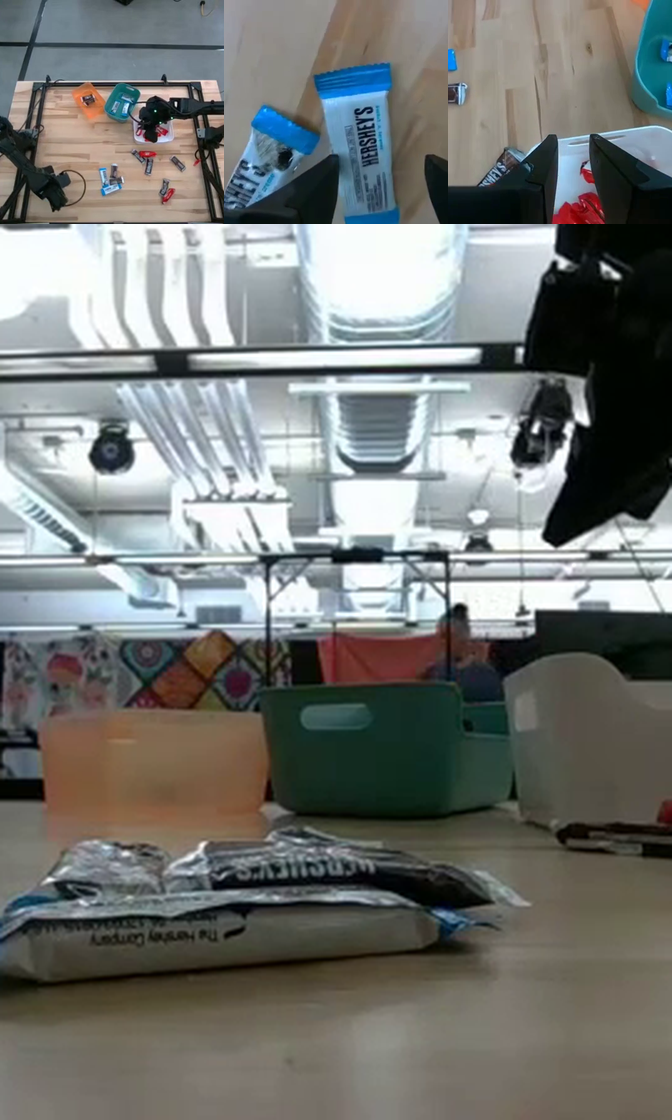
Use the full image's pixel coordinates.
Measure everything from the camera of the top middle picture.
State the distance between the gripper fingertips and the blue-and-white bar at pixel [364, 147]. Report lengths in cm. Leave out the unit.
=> 1.2
